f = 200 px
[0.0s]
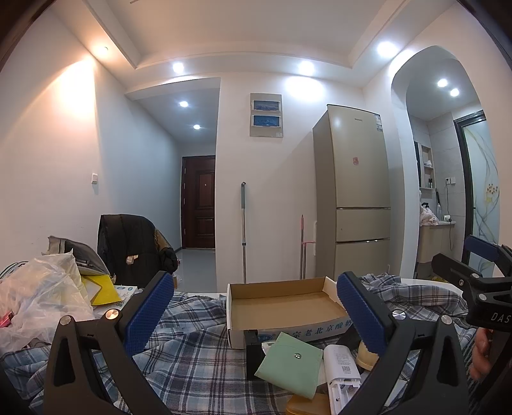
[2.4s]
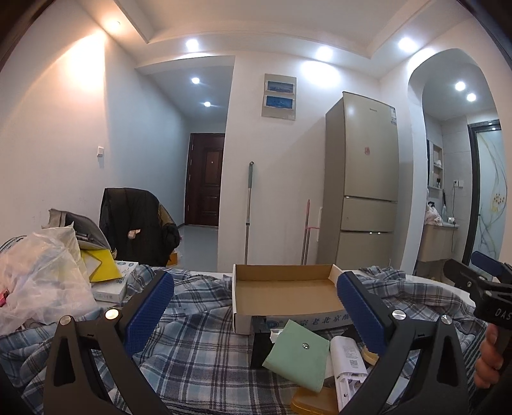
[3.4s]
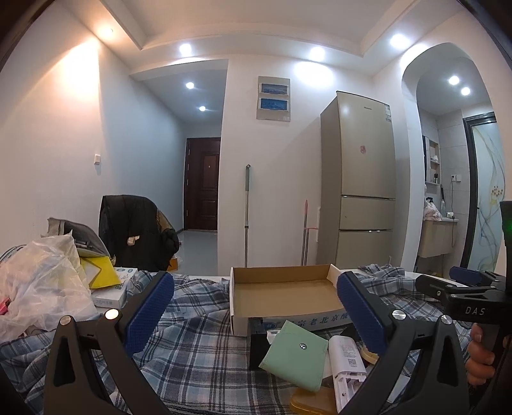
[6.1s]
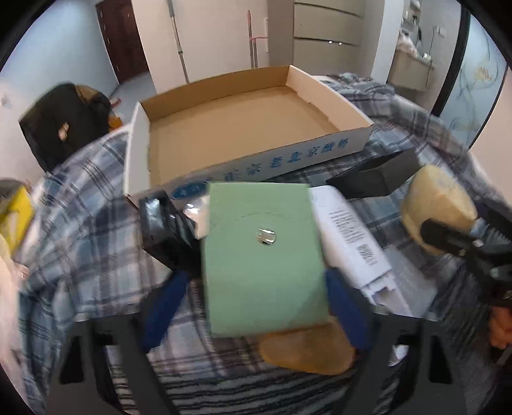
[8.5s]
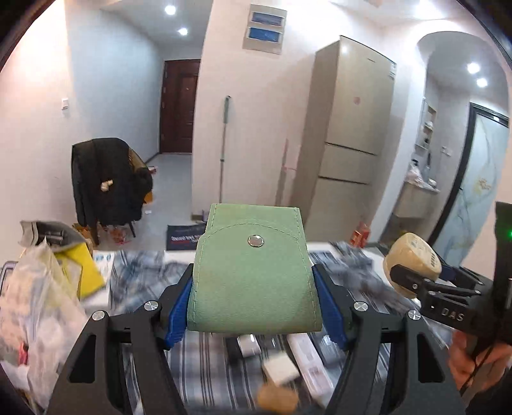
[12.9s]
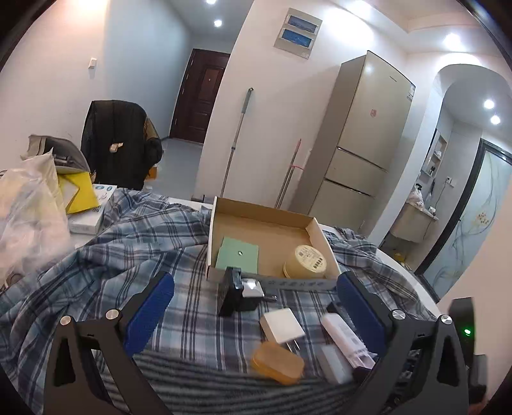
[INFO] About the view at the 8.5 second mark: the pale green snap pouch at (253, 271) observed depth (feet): 0.3
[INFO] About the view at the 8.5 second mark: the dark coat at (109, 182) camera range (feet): 3.5
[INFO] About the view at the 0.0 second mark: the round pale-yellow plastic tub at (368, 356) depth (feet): 0.5
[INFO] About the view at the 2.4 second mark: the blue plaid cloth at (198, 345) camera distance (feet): 0.7
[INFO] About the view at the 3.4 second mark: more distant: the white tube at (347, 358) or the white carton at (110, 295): white carton
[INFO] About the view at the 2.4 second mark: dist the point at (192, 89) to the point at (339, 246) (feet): 9.6
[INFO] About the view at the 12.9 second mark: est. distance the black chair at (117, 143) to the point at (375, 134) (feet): 5.9
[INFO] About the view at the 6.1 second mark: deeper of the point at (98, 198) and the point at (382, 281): point at (98, 198)
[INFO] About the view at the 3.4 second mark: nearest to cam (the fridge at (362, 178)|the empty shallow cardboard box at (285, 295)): empty shallow cardboard box
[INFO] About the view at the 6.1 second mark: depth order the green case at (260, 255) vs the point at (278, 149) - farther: point at (278, 149)
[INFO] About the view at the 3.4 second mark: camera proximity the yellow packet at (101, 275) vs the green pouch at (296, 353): green pouch
